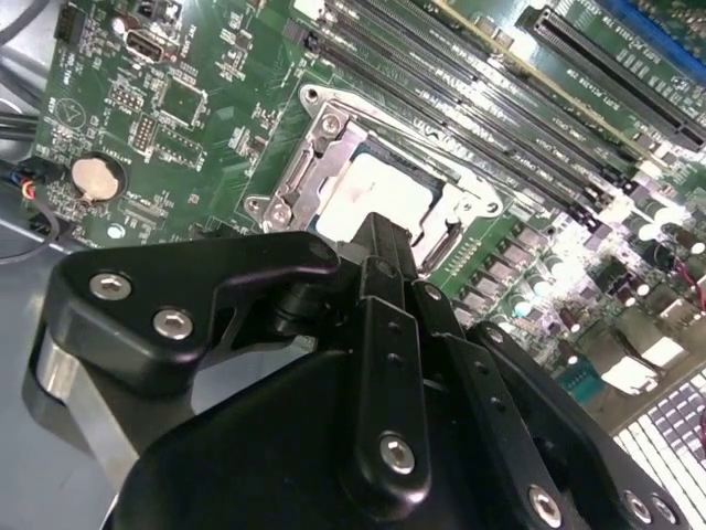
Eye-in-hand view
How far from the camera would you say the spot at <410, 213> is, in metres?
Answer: 0.197
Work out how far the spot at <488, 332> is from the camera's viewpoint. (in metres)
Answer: 0.119
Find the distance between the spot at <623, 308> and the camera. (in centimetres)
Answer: 23.0
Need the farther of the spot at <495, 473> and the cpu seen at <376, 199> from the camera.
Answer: cpu seen at <376, 199>
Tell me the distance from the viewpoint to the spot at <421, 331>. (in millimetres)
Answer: 109
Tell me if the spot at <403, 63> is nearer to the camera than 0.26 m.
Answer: Yes
